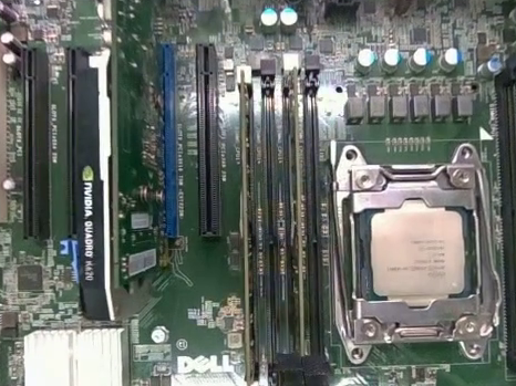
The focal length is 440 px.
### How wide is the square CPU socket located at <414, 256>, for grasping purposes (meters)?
0.044

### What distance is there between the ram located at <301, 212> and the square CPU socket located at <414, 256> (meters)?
0.056

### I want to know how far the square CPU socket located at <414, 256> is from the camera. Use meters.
0.203

